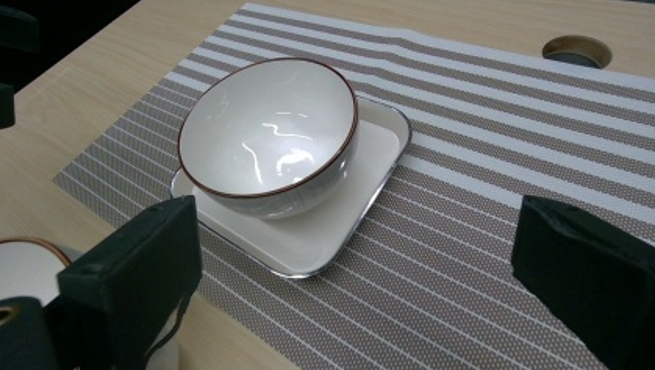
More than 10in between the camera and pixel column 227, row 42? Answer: yes
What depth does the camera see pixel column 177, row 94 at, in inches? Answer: Its depth is about 14.0in.
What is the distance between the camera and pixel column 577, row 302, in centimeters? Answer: The camera is 7.1cm from pixel column 577, row 302.
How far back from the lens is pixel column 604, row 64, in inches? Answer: Pixel column 604, row 64 sits about 10.9in away.
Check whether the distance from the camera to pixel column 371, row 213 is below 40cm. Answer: yes
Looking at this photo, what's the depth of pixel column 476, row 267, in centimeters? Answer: Roughly 20.6cm.
